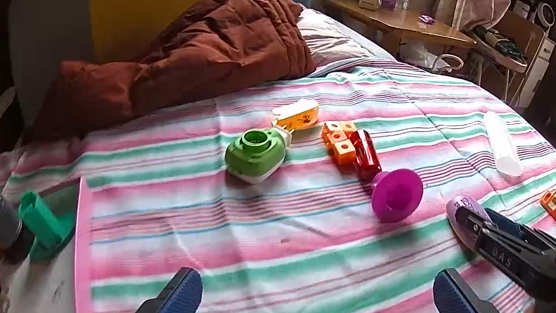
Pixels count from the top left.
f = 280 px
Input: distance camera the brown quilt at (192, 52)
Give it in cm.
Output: about 34.9 centimeters
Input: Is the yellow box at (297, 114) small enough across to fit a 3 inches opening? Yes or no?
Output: yes
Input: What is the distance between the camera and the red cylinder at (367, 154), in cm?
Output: about 31.3 centimeters
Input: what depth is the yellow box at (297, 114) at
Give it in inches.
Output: about 13.6 inches
